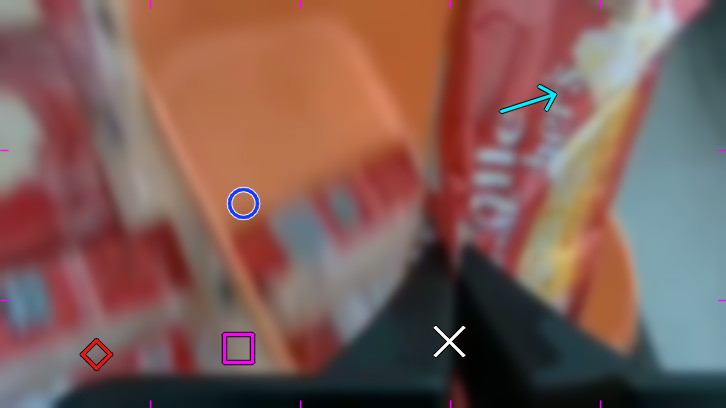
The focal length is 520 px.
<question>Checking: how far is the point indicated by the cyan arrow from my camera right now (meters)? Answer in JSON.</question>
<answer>{"answer_m": 0.10}</answer>
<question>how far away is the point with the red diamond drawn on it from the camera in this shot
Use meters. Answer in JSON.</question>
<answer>{"answer_m": 0.26}</answer>
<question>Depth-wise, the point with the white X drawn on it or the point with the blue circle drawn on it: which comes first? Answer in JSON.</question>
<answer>{"answer": "point with the white X drawn on it"}</answer>
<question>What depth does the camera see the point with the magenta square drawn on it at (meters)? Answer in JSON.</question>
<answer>{"answer_m": 0.29}</answer>
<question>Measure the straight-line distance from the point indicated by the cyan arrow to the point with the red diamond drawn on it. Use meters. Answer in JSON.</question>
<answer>{"answer_m": 0.25}</answer>
